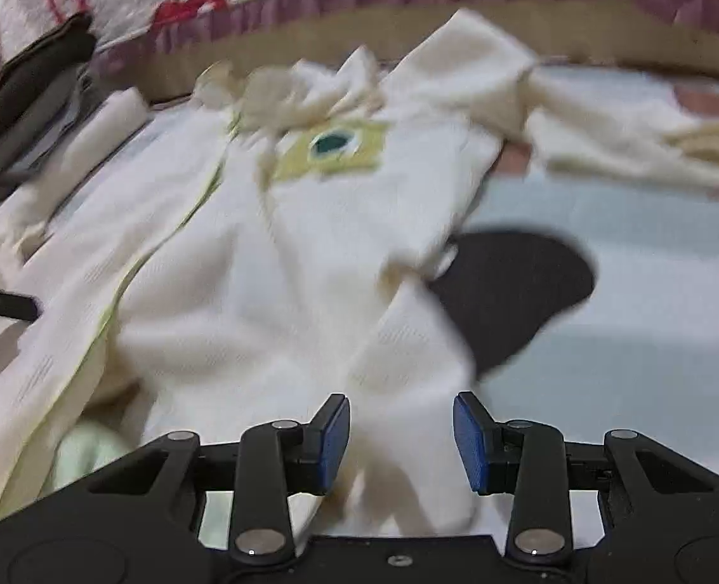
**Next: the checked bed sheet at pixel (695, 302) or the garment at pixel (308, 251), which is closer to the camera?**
In the comparison between the checked bed sheet at pixel (695, 302) and the garment at pixel (308, 251), the closer to the camera is the checked bed sheet.

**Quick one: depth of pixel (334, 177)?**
In this image, the depth of pixel (334, 177) is roughly 371 mm.

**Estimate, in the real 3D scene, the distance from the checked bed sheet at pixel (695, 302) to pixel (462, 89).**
The vector from the checked bed sheet at pixel (695, 302) to pixel (462, 89) has a length of 244 mm.

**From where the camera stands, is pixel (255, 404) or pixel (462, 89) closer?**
Of pixel (255, 404) and pixel (462, 89), the camera is closer to pixel (255, 404).

